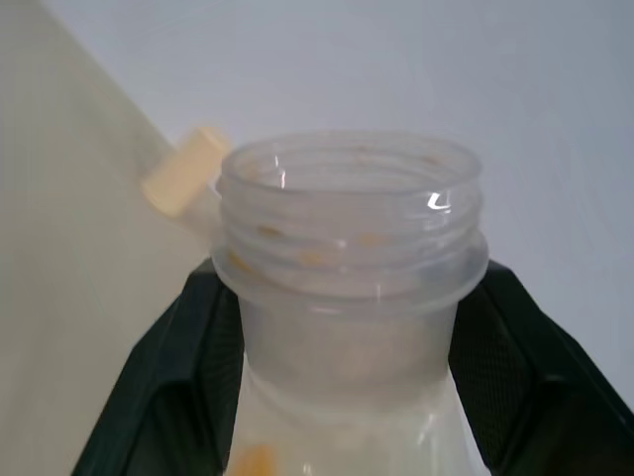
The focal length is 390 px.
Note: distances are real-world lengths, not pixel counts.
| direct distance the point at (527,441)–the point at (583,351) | 1.7 cm |
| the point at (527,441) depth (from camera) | 6.3 cm |
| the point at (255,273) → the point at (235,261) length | 0.5 cm |
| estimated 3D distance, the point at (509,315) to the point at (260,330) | 4.4 cm |
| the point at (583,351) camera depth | 6.3 cm |
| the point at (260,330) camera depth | 7.3 cm |
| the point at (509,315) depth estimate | 6.6 cm |
